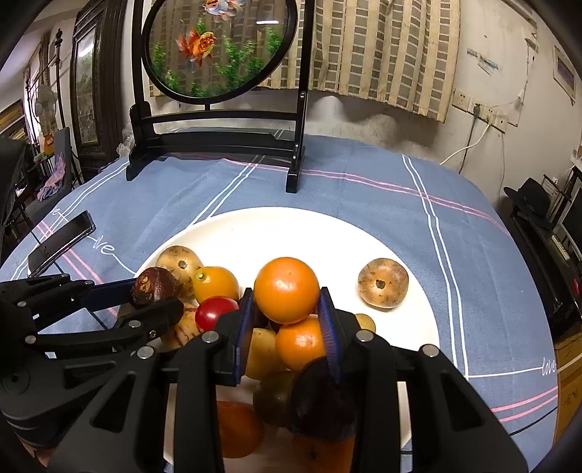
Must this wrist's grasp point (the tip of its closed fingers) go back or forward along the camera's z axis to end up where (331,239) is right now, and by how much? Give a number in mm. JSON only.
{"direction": "forward", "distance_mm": 96}

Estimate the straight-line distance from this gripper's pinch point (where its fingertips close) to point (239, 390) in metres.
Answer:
0.081

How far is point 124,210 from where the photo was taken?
28.1 cm

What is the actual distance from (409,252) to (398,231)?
0.122ft

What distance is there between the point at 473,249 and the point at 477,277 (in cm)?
5.2

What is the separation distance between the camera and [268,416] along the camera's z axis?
3.88 inches

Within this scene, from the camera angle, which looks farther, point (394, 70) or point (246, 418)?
point (394, 70)

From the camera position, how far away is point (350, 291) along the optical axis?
0.195 metres

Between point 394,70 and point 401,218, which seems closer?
point 401,218

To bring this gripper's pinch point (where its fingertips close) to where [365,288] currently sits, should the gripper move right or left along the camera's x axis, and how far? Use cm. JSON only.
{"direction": "right", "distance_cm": 6.5}

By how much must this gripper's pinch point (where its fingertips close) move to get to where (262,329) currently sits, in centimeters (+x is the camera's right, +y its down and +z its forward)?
(-1.7, 2.3, 0.6)

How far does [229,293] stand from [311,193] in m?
0.216

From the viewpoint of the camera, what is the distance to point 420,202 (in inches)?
11.98

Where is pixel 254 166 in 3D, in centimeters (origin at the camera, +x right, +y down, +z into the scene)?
(-6.1, -13.2, 39.6)

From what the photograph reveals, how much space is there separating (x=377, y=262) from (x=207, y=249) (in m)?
0.160

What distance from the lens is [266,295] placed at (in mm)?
100

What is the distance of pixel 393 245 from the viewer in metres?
0.241

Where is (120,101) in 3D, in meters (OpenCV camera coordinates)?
(-1.117, -0.912, 0.971)

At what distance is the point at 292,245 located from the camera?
229mm

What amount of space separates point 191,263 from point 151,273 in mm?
40

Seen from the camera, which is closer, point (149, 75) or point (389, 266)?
point (389, 266)

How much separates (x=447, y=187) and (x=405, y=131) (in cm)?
61.0

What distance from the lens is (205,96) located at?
320mm

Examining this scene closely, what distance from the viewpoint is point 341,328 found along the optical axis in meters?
0.082

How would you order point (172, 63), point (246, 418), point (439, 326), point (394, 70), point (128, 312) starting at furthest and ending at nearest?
point (394, 70), point (172, 63), point (439, 326), point (128, 312), point (246, 418)

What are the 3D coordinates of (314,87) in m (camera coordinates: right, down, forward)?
(0.107, -0.605, 0.750)

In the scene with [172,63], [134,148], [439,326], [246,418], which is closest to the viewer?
[246,418]
